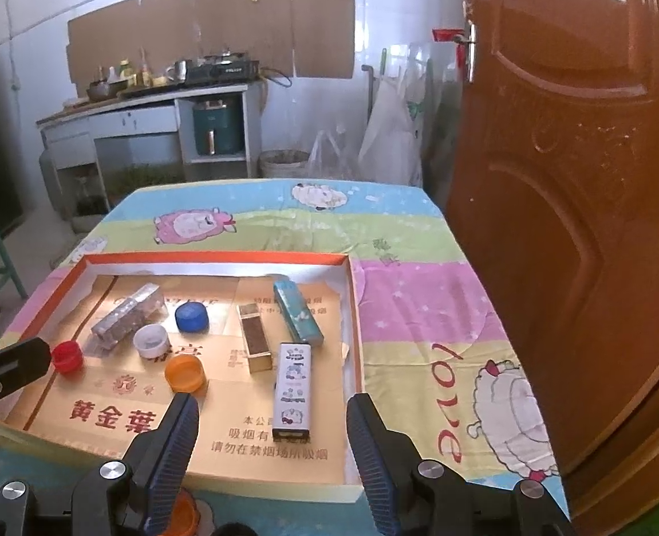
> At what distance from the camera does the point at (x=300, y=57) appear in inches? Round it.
69 inches
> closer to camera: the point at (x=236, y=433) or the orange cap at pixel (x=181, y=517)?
The orange cap at pixel (x=181, y=517)
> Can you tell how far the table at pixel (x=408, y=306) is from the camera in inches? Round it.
13 inches
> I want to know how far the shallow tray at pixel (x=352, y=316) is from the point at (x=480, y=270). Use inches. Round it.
27 inches
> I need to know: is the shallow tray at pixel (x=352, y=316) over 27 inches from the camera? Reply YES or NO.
NO
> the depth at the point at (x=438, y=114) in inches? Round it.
57 inches
